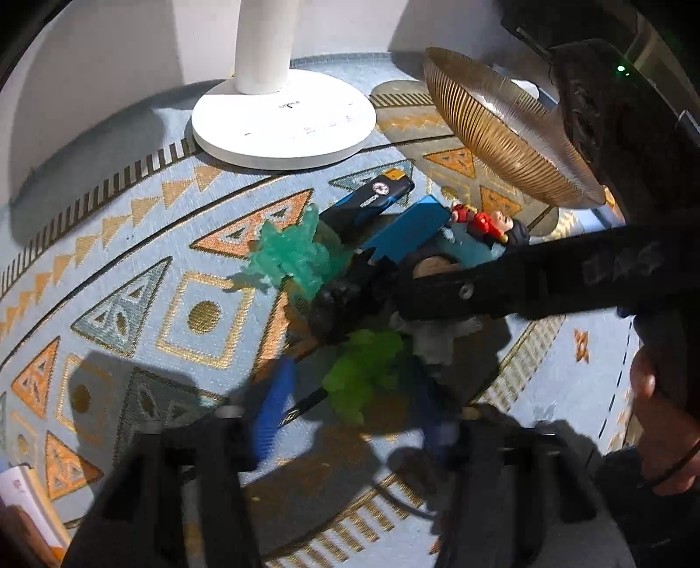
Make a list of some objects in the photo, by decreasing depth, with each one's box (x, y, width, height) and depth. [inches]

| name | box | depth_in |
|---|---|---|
| white lamp base | [192, 69, 184, 101] | 7.0 |
| black blue battery pack | [320, 168, 95, 75] | 6.1 |
| gold ribbed bowl | [424, 48, 181, 160] | 5.8 |
| green plastic toy | [243, 204, 109, 95] | 5.3 |
| green plastic toy | [322, 329, 81, 96] | 4.9 |

